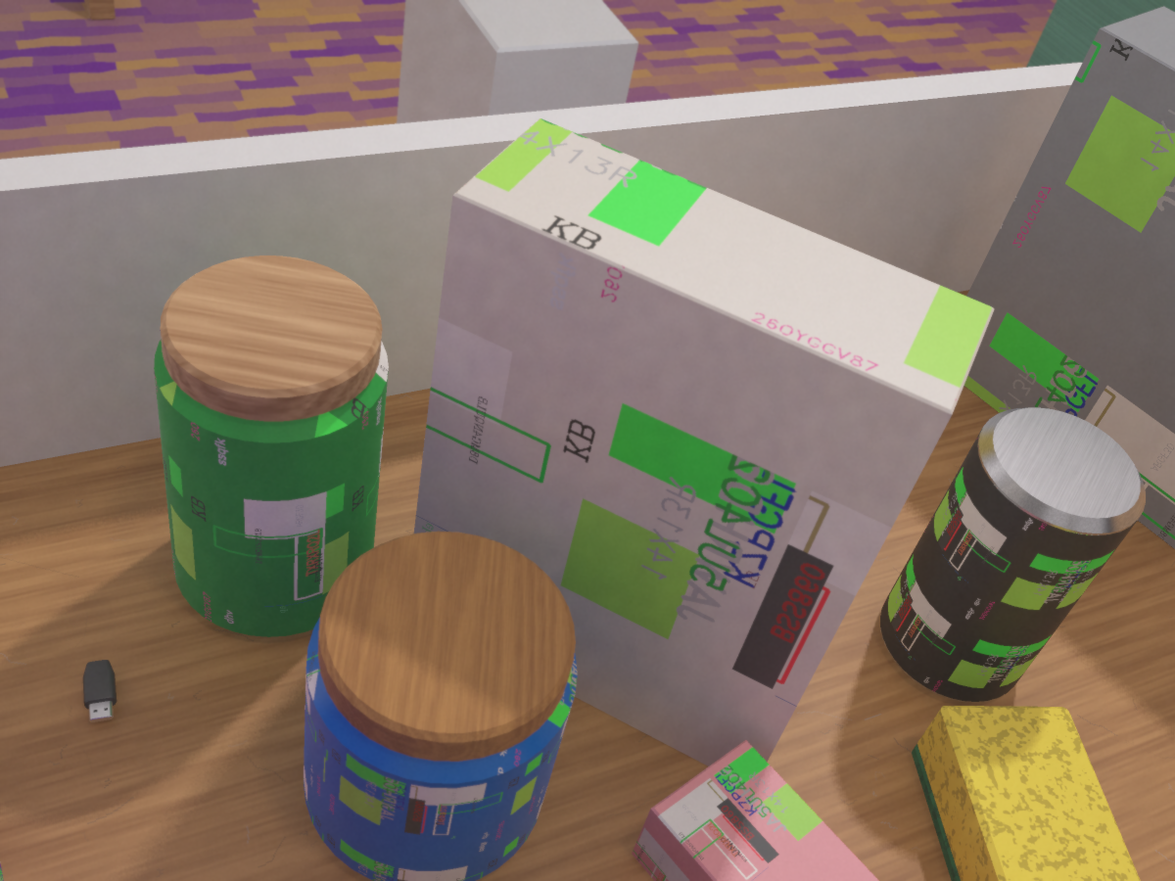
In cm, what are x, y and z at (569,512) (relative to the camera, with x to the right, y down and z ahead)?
(-0.6, 2.6, 44.0)

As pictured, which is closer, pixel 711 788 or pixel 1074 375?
pixel 711 788

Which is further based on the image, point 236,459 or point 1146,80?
point 1146,80

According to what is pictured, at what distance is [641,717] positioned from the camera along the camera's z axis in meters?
0.49

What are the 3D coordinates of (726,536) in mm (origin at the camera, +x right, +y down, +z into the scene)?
(46, 32, 413)

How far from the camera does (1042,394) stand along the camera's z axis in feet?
2.15

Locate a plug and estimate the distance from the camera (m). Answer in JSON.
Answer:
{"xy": [99, 690], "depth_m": 0.465}

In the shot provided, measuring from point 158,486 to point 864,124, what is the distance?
1.242 feet

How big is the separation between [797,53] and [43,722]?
233.9cm

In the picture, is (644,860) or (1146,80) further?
(1146,80)

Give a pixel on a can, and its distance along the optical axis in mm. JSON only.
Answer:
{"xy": [1010, 552], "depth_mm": 472}

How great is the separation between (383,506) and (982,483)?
0.848 ft

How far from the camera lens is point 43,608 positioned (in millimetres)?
493

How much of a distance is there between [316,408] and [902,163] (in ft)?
1.22

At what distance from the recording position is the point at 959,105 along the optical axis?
2.092 feet

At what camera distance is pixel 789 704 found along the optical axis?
0.45 meters

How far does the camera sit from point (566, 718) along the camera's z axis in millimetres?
406

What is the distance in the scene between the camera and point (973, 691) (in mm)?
529

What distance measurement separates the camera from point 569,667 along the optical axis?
39.7 cm
